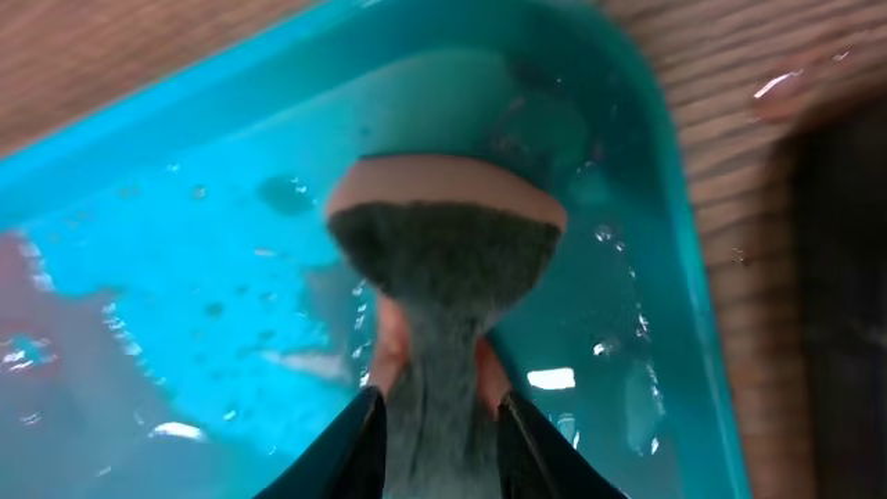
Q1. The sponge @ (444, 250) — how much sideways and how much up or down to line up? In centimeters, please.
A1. right 0.1 cm; up 3.2 cm

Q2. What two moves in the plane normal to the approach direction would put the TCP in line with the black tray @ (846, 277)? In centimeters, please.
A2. right 9.6 cm; up 2.1 cm

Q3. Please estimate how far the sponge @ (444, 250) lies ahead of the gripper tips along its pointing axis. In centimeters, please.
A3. 1.3 cm

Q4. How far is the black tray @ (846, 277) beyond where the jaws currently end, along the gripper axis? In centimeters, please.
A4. 2.2 cm

